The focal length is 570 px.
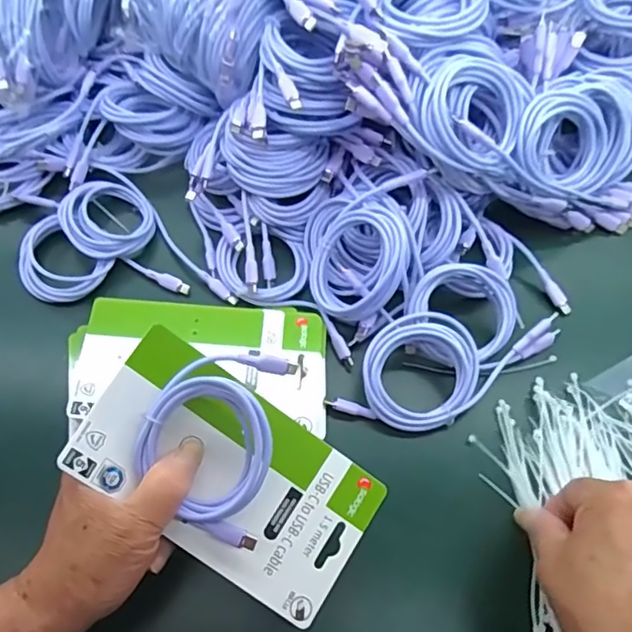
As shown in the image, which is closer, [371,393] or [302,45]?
[371,393]

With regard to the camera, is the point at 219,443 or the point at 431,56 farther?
the point at 431,56

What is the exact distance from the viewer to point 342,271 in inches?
18.27

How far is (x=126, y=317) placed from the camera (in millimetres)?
438

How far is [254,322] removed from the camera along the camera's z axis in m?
0.43

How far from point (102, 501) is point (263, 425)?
9.7 cm

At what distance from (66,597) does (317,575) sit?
0.14 metres

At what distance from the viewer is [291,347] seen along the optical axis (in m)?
0.43

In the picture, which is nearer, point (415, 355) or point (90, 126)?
point (415, 355)

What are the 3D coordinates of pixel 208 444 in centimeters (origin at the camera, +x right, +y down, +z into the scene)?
(-6.6, 7.8, 33.3)

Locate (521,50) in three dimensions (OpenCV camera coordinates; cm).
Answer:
(15.8, -20.6, 49.0)

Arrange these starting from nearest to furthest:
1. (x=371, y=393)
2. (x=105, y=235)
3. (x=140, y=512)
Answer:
(x=140, y=512)
(x=371, y=393)
(x=105, y=235)

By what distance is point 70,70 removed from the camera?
519mm

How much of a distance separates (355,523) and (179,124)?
37.6 centimetres

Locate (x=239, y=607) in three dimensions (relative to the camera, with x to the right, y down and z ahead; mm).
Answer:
(-54, 207, 383)

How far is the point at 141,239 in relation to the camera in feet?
1.57

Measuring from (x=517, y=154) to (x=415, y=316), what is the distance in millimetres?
139

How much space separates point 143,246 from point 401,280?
0.714 feet

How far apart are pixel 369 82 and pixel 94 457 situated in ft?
1.02

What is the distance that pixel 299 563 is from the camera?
33.2 cm

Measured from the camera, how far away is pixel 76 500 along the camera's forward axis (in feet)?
0.94

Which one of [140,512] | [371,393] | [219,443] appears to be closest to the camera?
[140,512]

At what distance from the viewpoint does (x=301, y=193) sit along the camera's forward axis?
1.582 feet
